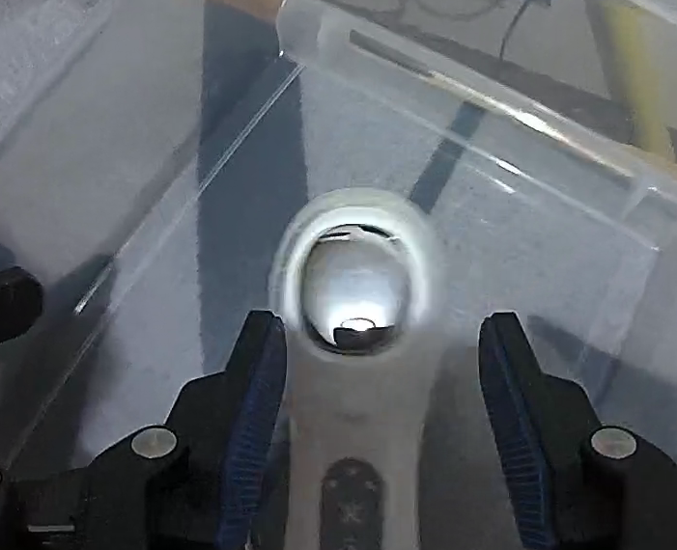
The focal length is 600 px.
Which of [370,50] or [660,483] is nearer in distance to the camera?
[660,483]

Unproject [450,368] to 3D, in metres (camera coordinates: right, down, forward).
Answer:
(0.031, 0.027, 0.166)

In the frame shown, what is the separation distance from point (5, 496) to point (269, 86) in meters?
0.16

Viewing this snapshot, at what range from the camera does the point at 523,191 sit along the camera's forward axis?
18.1 centimetres

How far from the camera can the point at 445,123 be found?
19.0cm

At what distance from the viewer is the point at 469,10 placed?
5.80 inches

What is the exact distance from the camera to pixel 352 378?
132 millimetres

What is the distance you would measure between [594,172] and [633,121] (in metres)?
0.03

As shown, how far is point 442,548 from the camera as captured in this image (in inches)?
5.92

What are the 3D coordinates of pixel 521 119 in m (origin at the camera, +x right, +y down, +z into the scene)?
(0.058, -0.048, 0.178)

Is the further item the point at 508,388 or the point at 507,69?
the point at 507,69

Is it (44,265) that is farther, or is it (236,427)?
(44,265)

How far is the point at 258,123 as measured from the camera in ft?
0.63

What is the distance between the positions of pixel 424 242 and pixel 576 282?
63 mm

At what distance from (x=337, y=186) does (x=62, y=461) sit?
0.399 feet

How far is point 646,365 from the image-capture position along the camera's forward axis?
0.16m

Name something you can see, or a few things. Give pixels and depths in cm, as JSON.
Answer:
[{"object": "white handheld massager", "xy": [355, 471], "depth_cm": 13.5}]

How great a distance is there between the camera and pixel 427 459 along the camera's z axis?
0.520 feet
